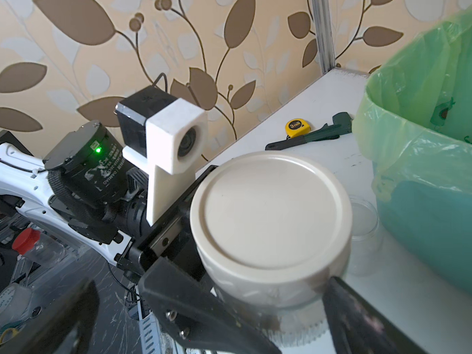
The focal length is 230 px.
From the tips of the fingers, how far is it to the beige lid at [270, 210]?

About 48 millimeters.

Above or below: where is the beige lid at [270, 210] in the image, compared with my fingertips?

Above.

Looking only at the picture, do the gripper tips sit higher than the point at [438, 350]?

Yes.

